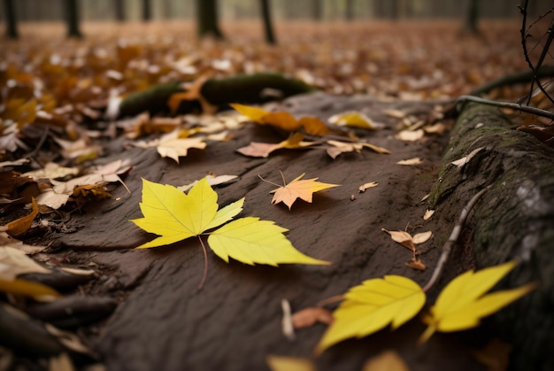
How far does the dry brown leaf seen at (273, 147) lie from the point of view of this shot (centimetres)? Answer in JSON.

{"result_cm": 66.1}

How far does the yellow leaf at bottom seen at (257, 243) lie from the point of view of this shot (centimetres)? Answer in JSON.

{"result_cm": 43.9}

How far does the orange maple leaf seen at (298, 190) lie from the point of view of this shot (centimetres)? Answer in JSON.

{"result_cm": 54.3}

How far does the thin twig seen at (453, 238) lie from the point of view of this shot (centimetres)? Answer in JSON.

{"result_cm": 44.8}

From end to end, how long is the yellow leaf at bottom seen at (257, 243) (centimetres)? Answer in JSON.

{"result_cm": 11.0}

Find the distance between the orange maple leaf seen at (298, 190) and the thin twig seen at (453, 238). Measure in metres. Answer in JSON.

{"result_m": 0.171}

